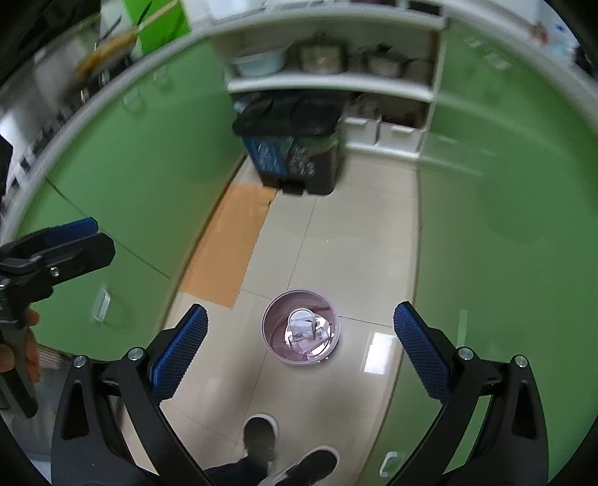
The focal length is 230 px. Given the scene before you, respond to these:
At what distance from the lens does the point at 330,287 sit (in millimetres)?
832

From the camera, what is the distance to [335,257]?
2.902 feet

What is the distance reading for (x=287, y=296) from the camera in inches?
25.89

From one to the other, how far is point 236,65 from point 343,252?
1.034 meters

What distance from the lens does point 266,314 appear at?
0.623m

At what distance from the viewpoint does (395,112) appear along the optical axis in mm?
1018

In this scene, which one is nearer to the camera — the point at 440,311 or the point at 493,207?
the point at 493,207

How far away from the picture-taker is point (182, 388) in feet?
2.307

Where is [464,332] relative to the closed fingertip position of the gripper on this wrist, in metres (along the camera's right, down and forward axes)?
(0.295, 0.124, 0.179)

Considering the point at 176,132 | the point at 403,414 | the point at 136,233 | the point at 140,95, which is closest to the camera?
the point at 403,414

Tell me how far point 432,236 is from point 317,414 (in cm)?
71.0

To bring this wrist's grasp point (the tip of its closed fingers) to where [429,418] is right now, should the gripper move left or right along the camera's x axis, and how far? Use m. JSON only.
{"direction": "right", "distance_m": 0.254}

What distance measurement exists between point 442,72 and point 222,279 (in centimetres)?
117.9

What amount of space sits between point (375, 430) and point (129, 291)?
38.74 inches

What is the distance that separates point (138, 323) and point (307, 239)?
773mm

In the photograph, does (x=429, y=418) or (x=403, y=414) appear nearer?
(x=429, y=418)

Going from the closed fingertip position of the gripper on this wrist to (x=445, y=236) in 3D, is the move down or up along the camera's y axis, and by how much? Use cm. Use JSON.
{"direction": "up", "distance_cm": 5.3}

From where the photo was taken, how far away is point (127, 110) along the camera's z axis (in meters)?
0.461

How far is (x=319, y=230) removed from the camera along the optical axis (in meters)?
0.951

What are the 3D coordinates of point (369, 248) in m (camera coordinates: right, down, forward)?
(0.280, 0.023, 0.879)

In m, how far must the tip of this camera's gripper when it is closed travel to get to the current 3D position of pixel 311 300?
0.575

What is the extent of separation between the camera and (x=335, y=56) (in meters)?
0.743

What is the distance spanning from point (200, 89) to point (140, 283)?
2.647ft

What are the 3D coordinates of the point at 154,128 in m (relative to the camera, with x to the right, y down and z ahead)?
(-0.491, -0.387, 0.595)

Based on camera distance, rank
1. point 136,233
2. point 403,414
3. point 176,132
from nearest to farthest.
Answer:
1. point 403,414
2. point 136,233
3. point 176,132

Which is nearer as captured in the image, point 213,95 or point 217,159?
point 213,95

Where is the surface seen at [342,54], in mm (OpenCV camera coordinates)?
(193, -834, 749)
